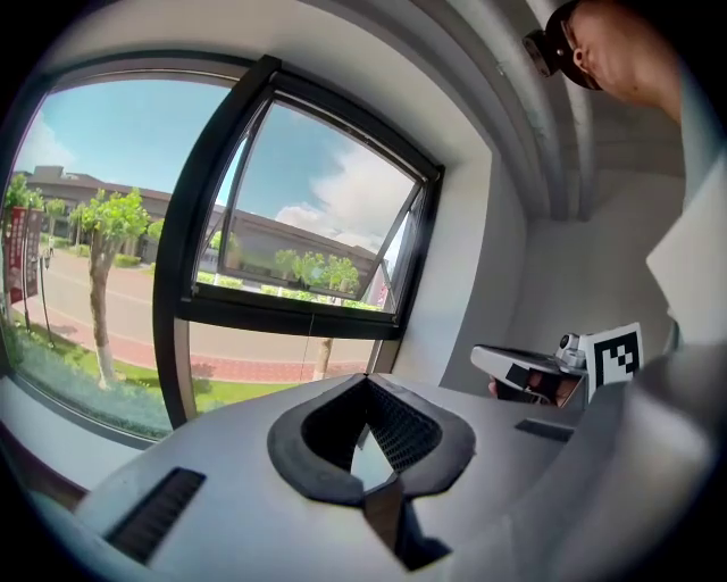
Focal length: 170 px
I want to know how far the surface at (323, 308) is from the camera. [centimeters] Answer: 62.4
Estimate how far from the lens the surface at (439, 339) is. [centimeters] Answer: 64.1
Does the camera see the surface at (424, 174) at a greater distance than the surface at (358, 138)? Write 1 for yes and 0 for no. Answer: 1
